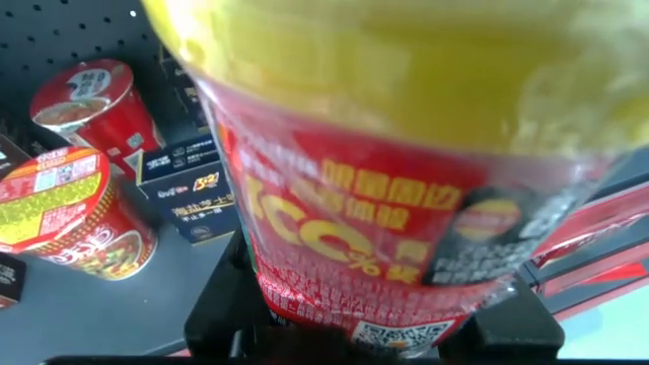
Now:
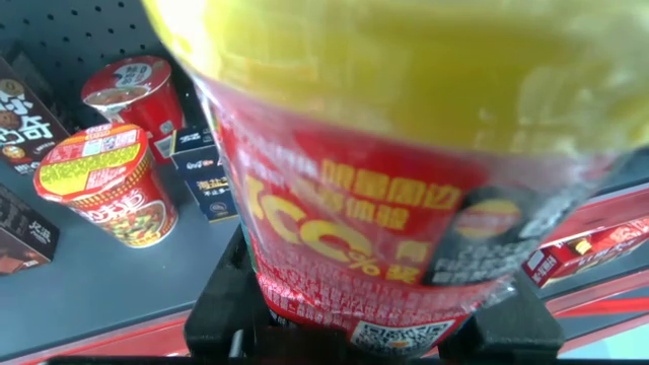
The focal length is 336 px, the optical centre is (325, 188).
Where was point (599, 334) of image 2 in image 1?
[595, 301]
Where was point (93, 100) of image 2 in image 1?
[44, 119]
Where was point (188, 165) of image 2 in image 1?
[159, 194]
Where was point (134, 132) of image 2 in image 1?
[93, 158]
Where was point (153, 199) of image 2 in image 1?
[125, 230]
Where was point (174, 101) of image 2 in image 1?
[142, 113]
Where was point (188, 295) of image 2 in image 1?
[174, 332]
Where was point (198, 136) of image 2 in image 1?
[167, 160]
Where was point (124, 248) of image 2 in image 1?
[98, 283]
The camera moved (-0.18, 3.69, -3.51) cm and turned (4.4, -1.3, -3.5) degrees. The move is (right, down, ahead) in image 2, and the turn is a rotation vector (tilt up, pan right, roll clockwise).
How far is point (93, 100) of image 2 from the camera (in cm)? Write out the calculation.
Same point in image 1: (44, 119)
Lens distortion: small
With the camera's turn undone = (44, 119) rotated by (-4.4, 1.3, 3.5) degrees = (64, 130)
Shift in y = 130 - 100 = 30 px
Pixels from centre = 130 - 188 = -58 px
Depth = (focal length * move down - pixels from centre * move ahead) / shift = (336 * 3.69 - (-58) * (-3.51)) / 30 = (1239.84 - 203.58) / 30 = 1036.26 / 30 = 34.5 cm
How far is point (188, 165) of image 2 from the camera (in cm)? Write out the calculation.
Same point in image 1: (159, 194)
Lens distortion: small
With the camera's turn undone = (159, 194) rotated by (-4.4, 1.3, 3.5) degrees = (167, 210)
Shift in y = 210 - 165 = 45 px
Pixels from centre = 210 - 188 = 22 px
Depth = (focal length * move down - pixels from centre * move ahead) / shift = (336 * 3.69 - 22 * (-3.51)) / 45 = (1239.84 - (-77.22)) / 45 = 1317.06 / 45 = 29.3 cm
